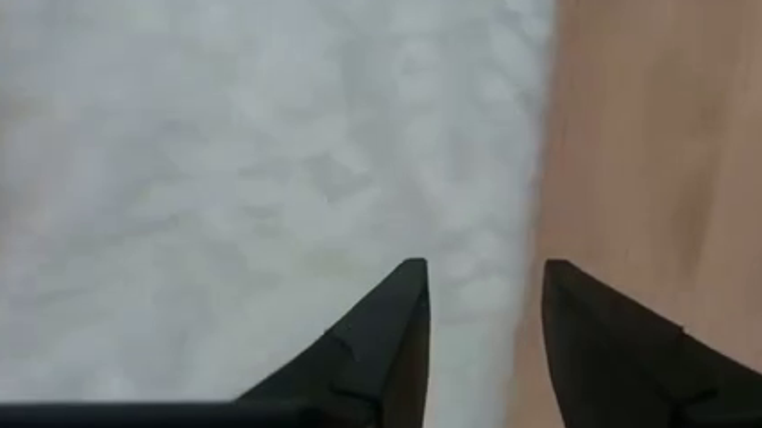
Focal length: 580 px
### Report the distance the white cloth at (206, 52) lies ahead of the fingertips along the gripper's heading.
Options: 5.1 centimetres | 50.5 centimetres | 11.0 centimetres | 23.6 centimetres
11.0 centimetres

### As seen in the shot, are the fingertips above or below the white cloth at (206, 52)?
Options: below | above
below

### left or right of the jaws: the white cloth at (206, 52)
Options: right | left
left

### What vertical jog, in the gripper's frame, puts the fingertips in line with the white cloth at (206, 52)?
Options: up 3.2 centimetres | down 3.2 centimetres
up 3.2 centimetres

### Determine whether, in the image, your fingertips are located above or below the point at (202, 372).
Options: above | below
above

